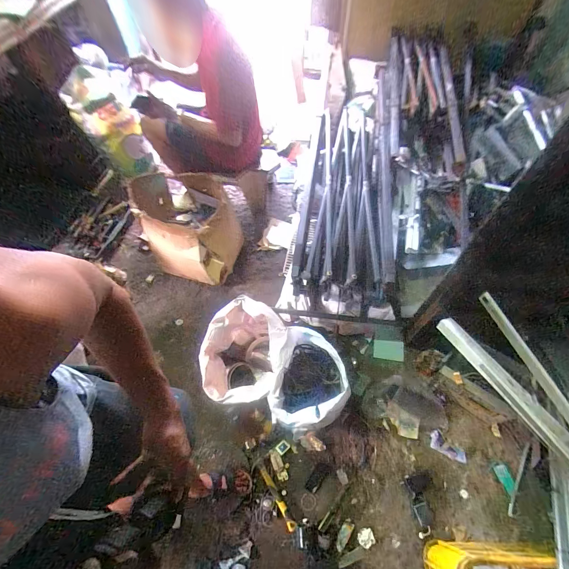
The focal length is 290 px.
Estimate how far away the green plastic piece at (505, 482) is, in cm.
110.9
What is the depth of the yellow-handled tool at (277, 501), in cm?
109.7
